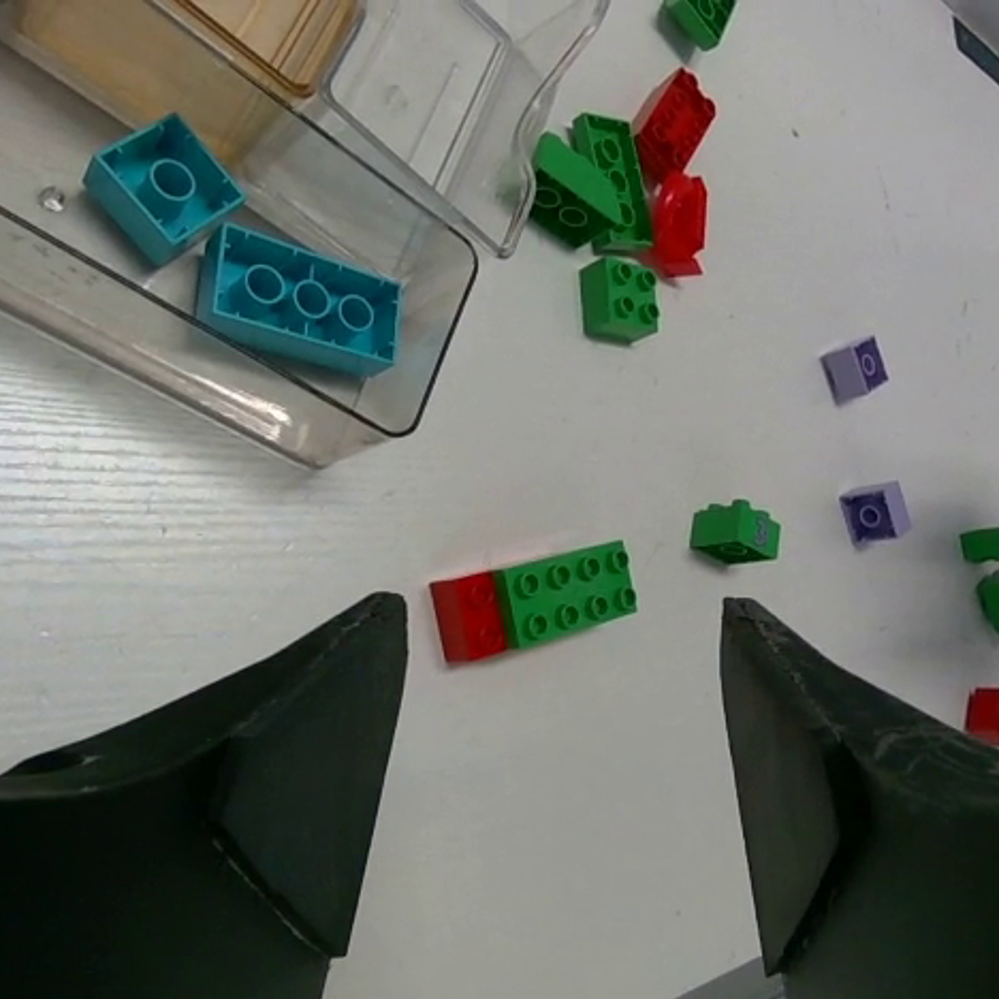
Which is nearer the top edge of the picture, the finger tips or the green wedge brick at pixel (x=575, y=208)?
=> the green wedge brick at pixel (x=575, y=208)
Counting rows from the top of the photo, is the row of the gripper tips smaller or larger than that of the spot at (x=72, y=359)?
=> larger
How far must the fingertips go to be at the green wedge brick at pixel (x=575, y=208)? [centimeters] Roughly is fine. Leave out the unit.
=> 27
